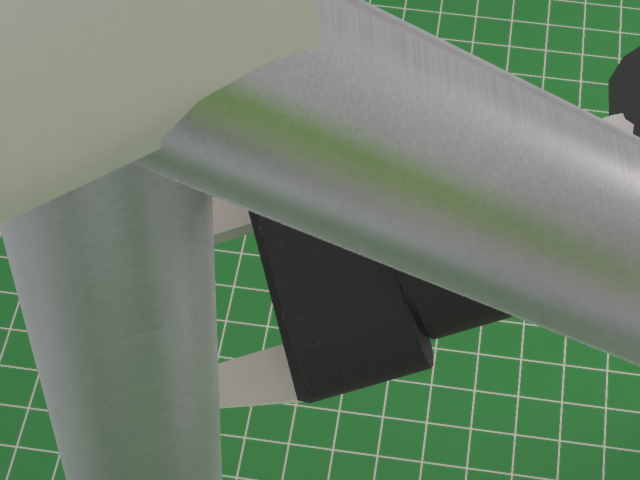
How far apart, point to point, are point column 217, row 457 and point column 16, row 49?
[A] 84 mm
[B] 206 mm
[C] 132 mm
[B]

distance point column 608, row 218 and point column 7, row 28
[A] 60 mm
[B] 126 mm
[B]

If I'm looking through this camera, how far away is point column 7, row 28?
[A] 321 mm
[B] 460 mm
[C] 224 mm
[C]

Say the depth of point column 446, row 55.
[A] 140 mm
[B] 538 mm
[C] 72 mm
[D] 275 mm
[D]

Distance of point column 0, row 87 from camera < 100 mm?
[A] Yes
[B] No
[B]

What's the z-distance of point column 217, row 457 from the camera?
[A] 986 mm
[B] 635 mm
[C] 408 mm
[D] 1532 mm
[C]

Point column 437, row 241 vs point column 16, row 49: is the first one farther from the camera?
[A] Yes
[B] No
[A]

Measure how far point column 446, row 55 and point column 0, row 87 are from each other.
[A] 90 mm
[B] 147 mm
[A]

